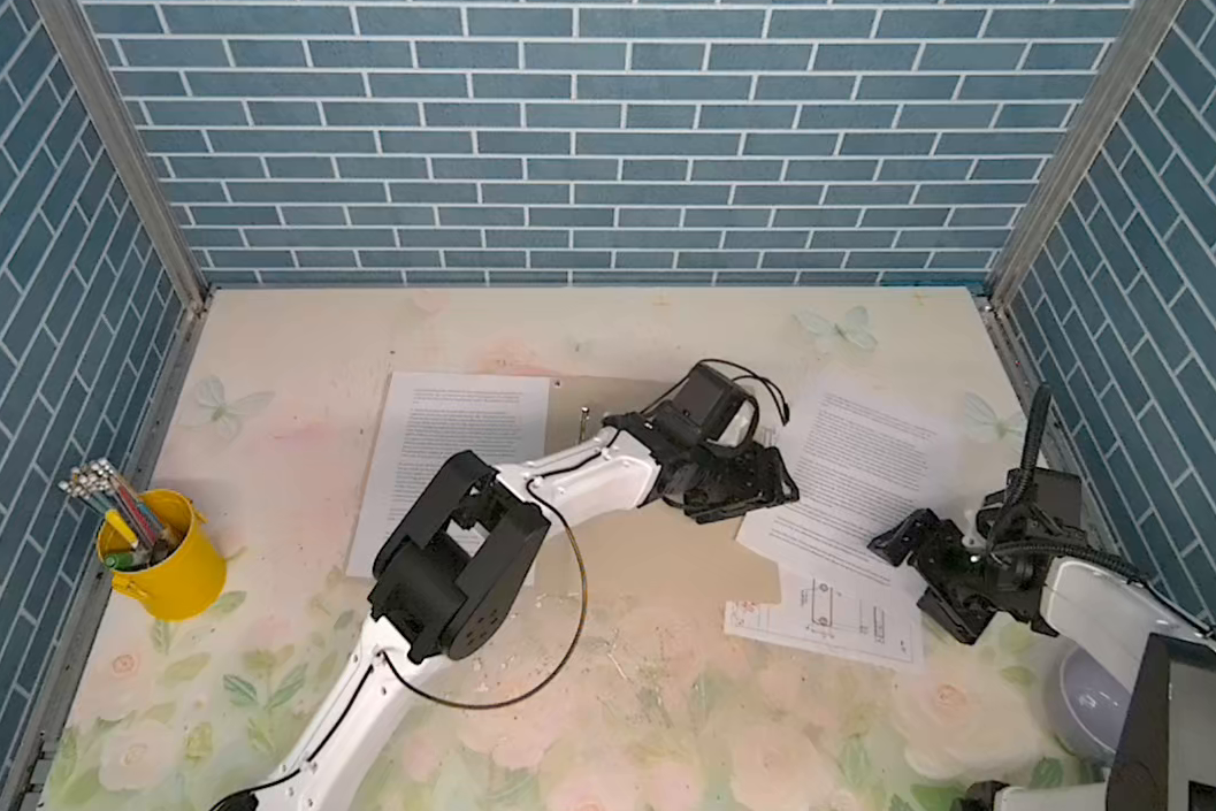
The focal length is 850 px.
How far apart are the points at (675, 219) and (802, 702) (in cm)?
64.7
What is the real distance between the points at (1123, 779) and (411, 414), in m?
0.82
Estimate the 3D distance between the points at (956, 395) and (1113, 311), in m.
0.20
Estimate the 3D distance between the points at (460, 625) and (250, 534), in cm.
49.3
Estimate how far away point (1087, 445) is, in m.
1.08
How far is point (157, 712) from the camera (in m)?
0.86
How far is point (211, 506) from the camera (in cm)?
99.7
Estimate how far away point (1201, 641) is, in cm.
50.0
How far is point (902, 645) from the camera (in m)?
0.90
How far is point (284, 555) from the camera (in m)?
0.97
